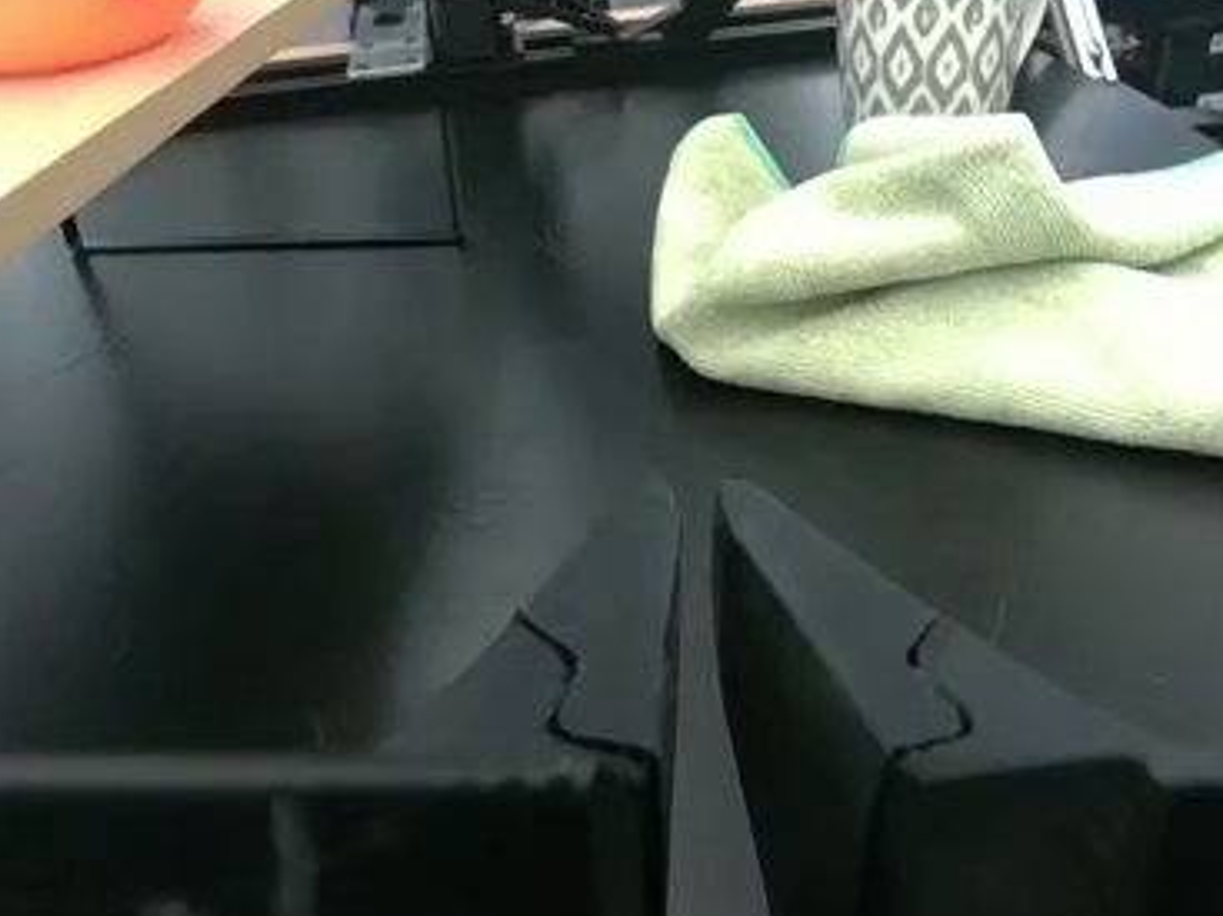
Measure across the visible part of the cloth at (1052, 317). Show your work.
Actual size ~ 8.6 cm
Opposite edges: (1036, 427), (1072, 183)
Size in pixels = sqrt((1072 - 1036)**2 + (427 - 183)**2) = 247 px
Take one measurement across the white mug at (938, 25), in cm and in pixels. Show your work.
Actual size ~ 8.9 cm
Opposite edges: (842, 31), (1042, 19)
Size in pixels = sqrt((1042 - 842)**2 + (31 - 19)**2) = 200 px
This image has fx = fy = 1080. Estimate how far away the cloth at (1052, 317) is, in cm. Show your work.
Depth = focal length * actual size / size in pixels = 1080 * 8.6 / 247 = 37.6 cm
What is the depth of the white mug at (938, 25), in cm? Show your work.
Depth = focal length * actual size / size in pixels = 1080 * 8.9 / 200 = 48.1 cm
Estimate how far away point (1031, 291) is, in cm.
37.0
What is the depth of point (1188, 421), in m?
0.331
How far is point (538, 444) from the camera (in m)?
0.370
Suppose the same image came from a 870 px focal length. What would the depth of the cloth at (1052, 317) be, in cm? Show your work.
Depth = focal length * actual size / size in pixels = 870 * 8.6 / 247 = 30.3 cm
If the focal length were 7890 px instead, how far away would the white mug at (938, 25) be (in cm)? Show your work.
Depth = focal length * actual size / size in pixels = 7890 * 8.9 / 200 = 351.1 cm
